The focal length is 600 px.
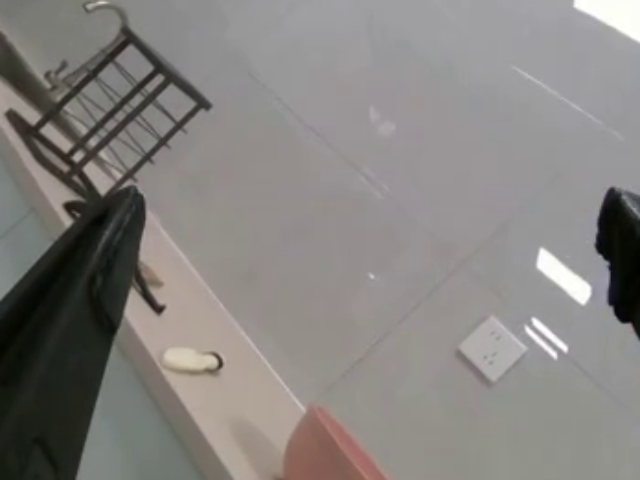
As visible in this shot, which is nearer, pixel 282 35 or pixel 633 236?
pixel 633 236

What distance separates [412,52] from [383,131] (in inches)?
8.51

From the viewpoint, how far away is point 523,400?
3.250 feet

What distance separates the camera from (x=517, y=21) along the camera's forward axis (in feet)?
4.280

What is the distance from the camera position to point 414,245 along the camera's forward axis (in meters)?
1.162

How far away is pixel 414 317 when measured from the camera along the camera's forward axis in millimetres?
1105

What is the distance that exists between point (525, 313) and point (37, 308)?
1041 mm

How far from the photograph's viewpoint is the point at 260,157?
1363 millimetres

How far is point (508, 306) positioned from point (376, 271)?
25.6 cm

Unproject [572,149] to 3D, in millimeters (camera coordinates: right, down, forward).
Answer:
(487, -174, 1144)

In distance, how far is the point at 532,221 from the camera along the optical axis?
110.8cm

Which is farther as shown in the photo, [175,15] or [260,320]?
[175,15]

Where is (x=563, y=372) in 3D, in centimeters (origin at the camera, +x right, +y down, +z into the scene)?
(40.1, 22.0, 98.8)

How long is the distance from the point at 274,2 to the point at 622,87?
2.883 ft

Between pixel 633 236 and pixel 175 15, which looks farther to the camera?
pixel 175 15

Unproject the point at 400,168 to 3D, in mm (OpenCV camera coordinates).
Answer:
(162, -148, 1239)

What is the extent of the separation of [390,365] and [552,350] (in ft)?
0.916

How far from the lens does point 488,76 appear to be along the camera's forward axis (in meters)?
1.266

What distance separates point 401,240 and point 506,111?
13.79 inches

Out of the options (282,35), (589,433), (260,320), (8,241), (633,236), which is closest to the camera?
(633,236)

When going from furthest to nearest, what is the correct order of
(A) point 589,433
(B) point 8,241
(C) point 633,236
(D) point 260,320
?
(D) point 260,320, (A) point 589,433, (B) point 8,241, (C) point 633,236

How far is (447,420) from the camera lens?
1.015m

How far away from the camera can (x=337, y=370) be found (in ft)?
3.640
